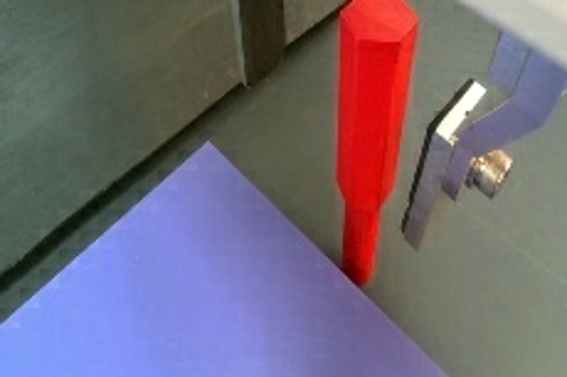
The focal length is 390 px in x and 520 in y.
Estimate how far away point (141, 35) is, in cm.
22.1
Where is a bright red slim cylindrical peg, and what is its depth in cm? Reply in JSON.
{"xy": [378, 30], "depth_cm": 10.8}
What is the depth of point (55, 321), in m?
0.118
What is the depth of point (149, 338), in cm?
11.5
